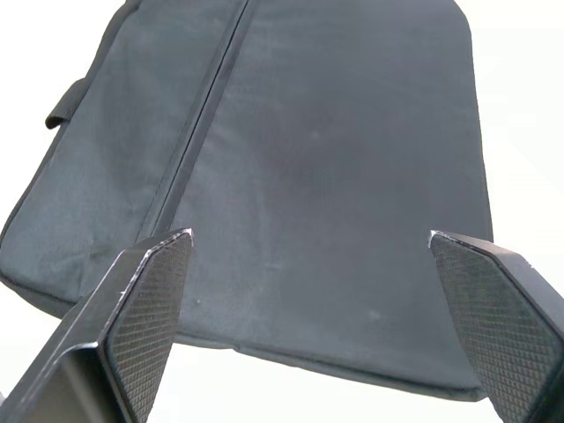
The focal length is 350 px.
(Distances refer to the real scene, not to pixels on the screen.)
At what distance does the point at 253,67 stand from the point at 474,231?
0.658 feet

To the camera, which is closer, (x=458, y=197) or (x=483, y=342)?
(x=483, y=342)

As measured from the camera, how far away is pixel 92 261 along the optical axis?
19.5cm

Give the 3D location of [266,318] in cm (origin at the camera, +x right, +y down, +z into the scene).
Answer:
(-0.9, 5.8, 18.7)

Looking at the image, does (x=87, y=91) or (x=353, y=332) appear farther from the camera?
(x=87, y=91)

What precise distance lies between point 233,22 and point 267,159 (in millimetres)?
134

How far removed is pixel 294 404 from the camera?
0.167m

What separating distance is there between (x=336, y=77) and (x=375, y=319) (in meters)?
0.182

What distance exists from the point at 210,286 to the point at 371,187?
0.126 m

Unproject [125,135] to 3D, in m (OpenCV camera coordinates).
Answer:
(-0.112, -0.054, 0.245)

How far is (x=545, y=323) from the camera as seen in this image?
0.198 feet

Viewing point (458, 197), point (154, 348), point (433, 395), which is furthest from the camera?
point (458, 197)

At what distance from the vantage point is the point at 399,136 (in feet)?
0.866

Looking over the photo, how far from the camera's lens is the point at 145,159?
0.773ft

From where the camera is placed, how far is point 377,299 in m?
0.198

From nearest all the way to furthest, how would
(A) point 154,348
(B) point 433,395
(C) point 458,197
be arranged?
(A) point 154,348, (B) point 433,395, (C) point 458,197

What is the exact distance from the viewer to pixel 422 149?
0.856ft

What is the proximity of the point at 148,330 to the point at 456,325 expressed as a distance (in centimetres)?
7.7

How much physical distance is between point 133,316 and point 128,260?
14mm

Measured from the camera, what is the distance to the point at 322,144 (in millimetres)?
253

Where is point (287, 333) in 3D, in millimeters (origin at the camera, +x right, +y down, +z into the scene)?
(3, 65, 184)

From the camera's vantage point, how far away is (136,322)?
6.7cm

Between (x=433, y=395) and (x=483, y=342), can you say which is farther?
(x=433, y=395)
